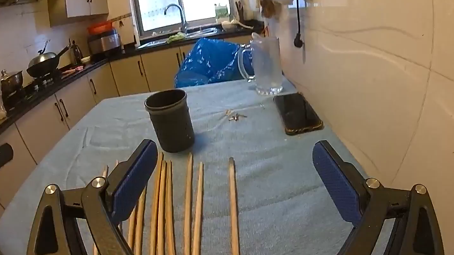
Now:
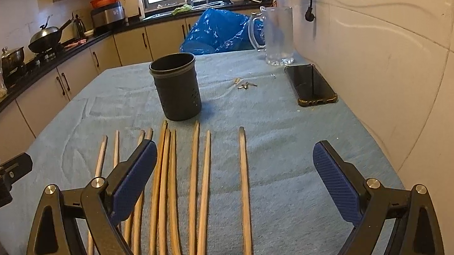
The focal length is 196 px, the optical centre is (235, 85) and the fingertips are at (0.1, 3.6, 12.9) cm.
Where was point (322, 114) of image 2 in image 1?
[308, 141]
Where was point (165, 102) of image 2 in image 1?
[160, 135]
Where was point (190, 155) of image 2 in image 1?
[184, 184]
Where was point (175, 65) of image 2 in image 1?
[168, 102]
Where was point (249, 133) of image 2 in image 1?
[238, 163]
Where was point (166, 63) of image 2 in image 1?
[159, 100]
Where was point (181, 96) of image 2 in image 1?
[175, 129]
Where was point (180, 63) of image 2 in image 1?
[172, 100]
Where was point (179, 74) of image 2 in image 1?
[172, 110]
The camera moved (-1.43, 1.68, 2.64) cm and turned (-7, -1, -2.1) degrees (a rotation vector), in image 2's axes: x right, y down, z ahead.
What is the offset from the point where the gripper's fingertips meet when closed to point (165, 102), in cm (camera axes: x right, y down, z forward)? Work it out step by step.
Same point in image 1: (160, 135)
Lens distortion: small
Corrected for the turn = (160, 135) rotated by (7, 1, 2.1) degrees = (164, 107)
Parallax in y = 107 - 102 = 5 px, too small to triangulate
Depth ~ 32.3 cm
Right of the camera ~ -12.1 cm
Down from the camera ~ 2.9 cm
From the fingertips = (right, down, depth) - fingertips = (-12.1, 2.9, 32.3) - (0.1, 3.6, 12.9) = (-12.2, -0.7, 19.4) cm
Between the fingers? no
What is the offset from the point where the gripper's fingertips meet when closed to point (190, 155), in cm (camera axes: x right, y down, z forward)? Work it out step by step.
Same point in image 1: (184, 184)
Lens distortion: too large to triangulate
Depth ~ 26.2 cm
Right of the camera ~ -6.4 cm
Down from the camera ~ 10.0 cm
From the fingertips = (right, down, depth) - fingertips = (-6.4, 10.0, 26.2) - (0.1, 3.6, 12.9) = (-6.5, 6.4, 13.3) cm
Between the fingers? no
